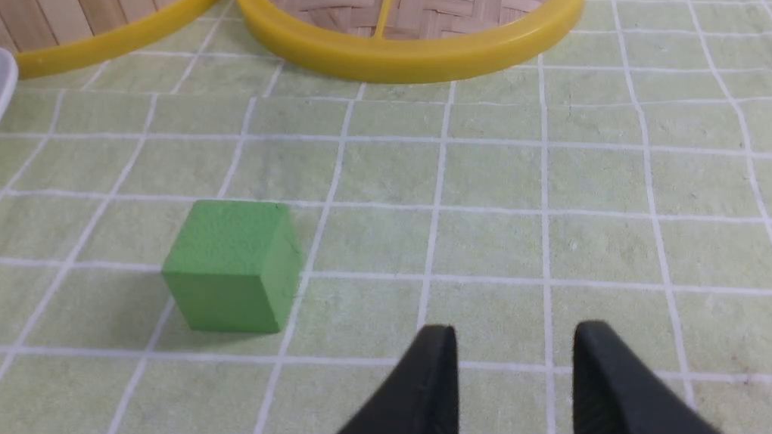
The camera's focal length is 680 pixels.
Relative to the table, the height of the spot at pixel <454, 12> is two centimetres.
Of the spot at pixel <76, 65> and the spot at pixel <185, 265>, the spot at pixel <76, 65> is lower.
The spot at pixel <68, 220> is zero centimetres above the table.
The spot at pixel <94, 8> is three centimetres above the table.
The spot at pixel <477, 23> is two centimetres above the table.
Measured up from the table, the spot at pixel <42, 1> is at four centimetres.
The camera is twenty-one centimetres above the table.
